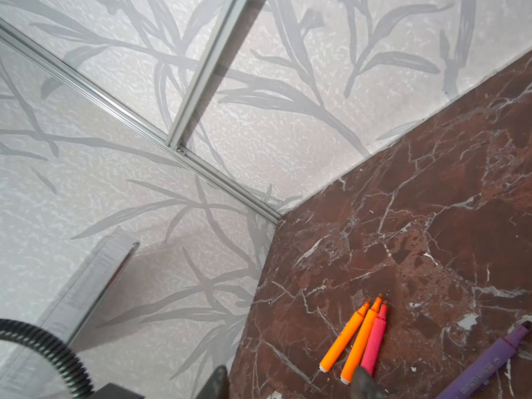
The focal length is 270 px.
(1) How far in the gripper's pointing direction does the red-pink pen at (377, 330) lie beyond the fingertips? Use inches. Digits only.
Solution: 8
(2) Given the gripper's current pointing direction, how far ahead of the fingertips is the orange pen at (356, 320)? Use inches. Digits only.
Solution: 9
(3) sideways move needed to align with the red-pink pen at (377, 330)? Use inches.
Solution: 5 right
(4) How much more forward travel do the fingers need to be level with the purple marker pen at (502, 350)? Use inches. Digits only.
Solution: 4
